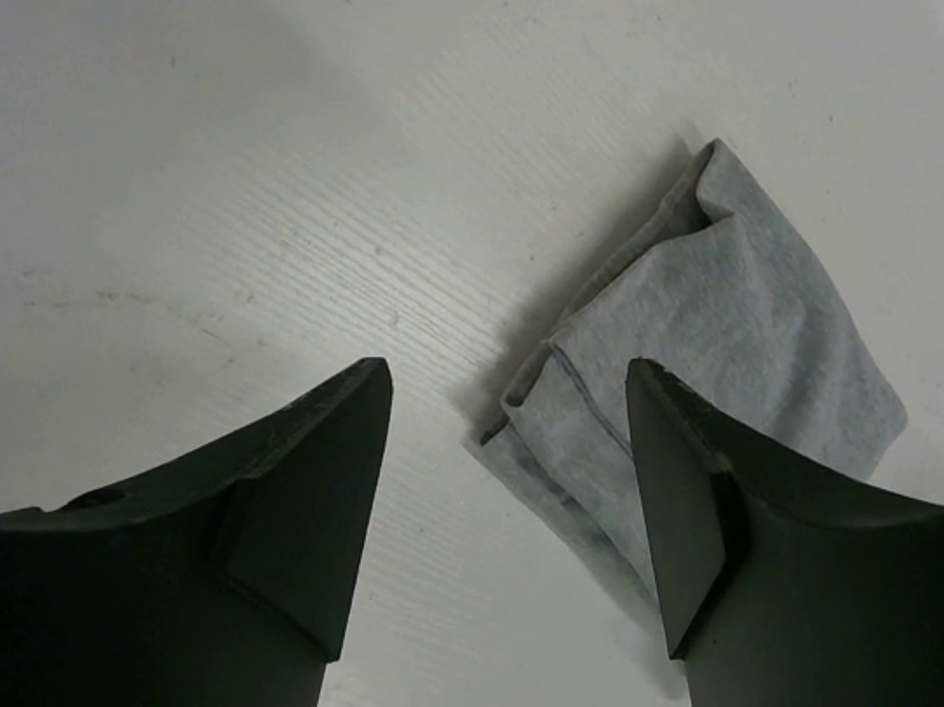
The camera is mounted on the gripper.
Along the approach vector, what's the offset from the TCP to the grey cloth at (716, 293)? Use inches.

4.1 inches

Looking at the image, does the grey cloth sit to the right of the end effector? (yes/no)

yes

